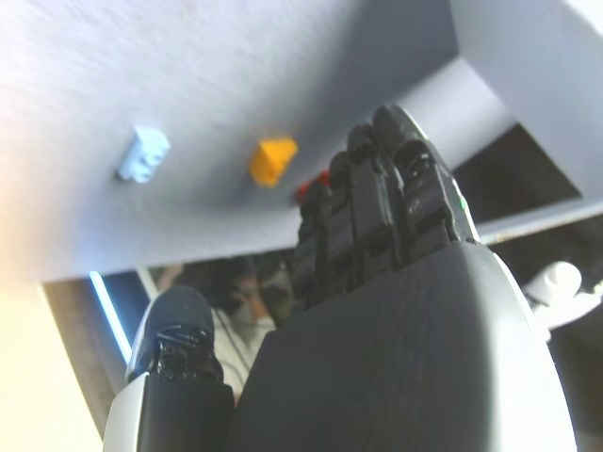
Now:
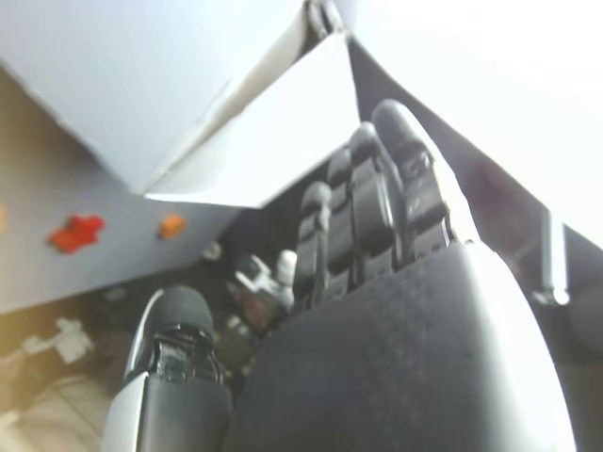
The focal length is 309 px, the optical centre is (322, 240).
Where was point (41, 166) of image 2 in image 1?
[341, 106]
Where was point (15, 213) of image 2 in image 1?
[293, 157]
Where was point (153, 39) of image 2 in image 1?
out of view
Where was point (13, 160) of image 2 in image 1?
[329, 93]
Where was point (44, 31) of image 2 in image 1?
out of view
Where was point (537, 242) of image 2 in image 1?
out of view
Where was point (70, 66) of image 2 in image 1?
out of view
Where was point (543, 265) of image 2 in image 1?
out of view
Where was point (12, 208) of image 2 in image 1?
[295, 151]
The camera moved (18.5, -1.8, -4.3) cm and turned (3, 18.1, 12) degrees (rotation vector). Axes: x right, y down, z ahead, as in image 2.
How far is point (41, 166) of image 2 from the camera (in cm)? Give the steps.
Match in image 1: (341, 106)
Lens distortion: small
Without the rotation = (341, 106) rotated by (-3, -18.1, -12) degrees = (215, 129)
Shift in x = 215 - 41 = 174 px
Pixels from centre = 215 - 322 = -107 px
Depth = (focal length * move right - pixels from centre * move ahead) / shift = (309 * 18.5 - (-107) * (-4.3)) / 174 = (5716.5 - 460.1) / 174 = 5256.4 / 174 = 30.2 cm
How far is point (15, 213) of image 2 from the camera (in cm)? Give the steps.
Match in image 1: (293, 157)
Lens distortion: too large to triangulate
Depth by eye ≈ 31.0 cm
